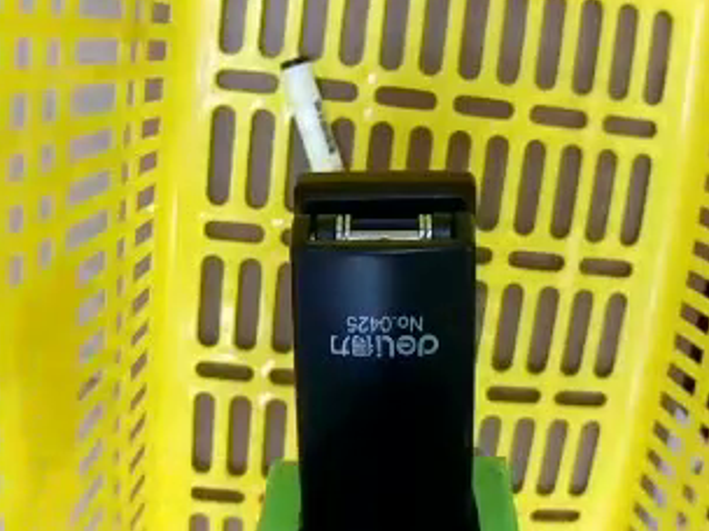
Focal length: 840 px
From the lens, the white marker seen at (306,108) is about 28cm away.
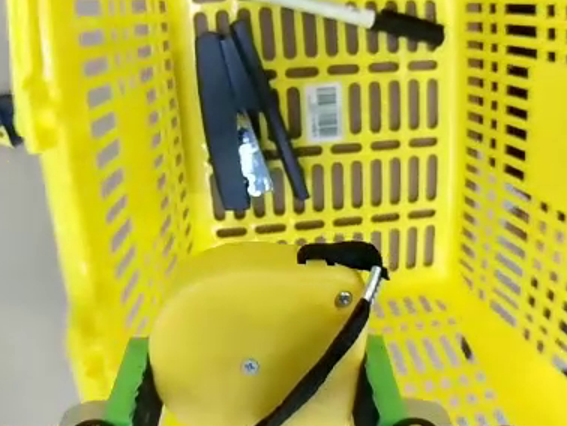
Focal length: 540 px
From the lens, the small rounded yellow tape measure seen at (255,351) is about 13cm away.
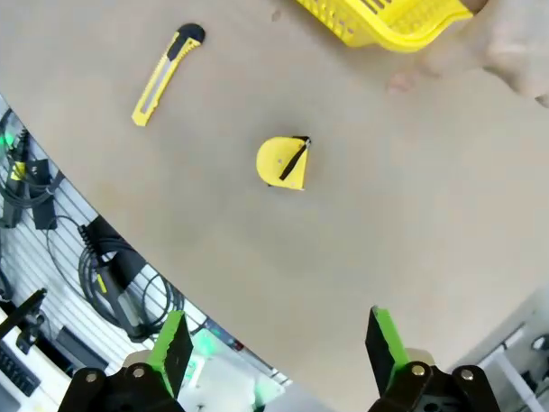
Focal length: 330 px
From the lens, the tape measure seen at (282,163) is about 38cm away.
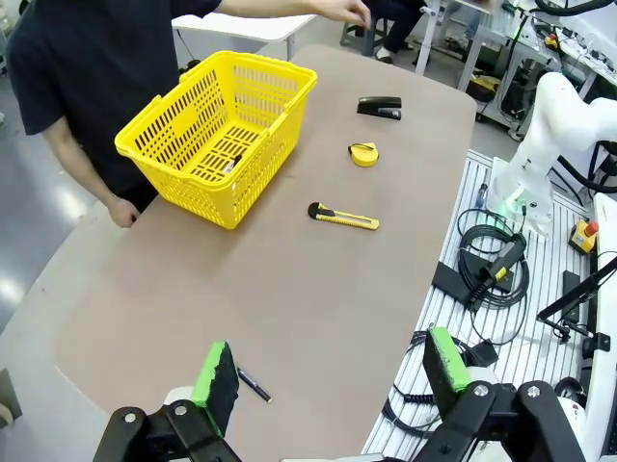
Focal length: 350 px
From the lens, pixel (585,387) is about 62cm away.
